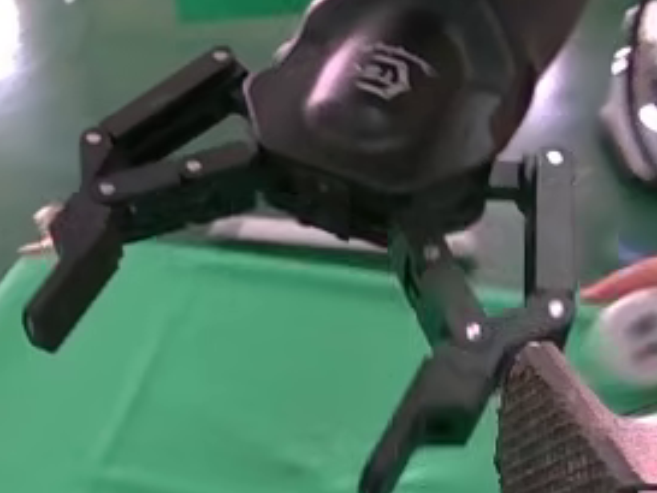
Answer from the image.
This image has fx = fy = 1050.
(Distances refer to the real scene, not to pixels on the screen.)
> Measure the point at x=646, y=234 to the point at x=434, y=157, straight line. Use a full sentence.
The vector from the point at x=646, y=234 to the point at x=434, y=157 has a length of 232.2cm.
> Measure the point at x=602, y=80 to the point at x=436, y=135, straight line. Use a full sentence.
The vector from the point at x=602, y=80 to the point at x=436, y=135 has a length of 302.0cm.
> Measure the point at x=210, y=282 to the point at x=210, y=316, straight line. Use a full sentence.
The vector from the point at x=210, y=282 to the point at x=210, y=316 has a length of 4.8cm.
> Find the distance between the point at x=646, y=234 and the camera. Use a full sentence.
The distance between the lens and the point at x=646, y=234 is 253.4cm.
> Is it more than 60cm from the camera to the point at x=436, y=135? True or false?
false
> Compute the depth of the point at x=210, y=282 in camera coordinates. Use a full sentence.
The estimated depth of the point at x=210, y=282 from the camera is 89.8cm.
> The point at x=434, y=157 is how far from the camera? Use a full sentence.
The camera sees the point at x=434, y=157 at a depth of 30.6cm.
